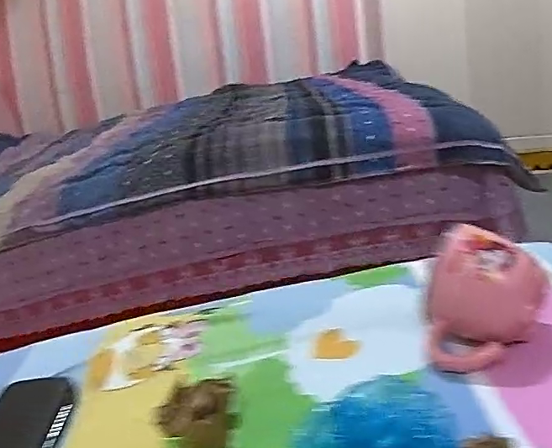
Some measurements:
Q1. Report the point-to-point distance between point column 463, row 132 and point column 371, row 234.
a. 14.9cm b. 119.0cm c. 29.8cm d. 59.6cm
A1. c

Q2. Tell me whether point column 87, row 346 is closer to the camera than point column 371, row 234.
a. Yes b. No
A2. a

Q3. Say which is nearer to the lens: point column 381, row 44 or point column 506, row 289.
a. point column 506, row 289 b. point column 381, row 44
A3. a

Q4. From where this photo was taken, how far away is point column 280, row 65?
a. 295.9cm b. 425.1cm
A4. a

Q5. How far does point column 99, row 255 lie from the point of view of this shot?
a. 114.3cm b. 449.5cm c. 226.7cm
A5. a

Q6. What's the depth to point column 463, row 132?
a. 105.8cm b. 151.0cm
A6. a

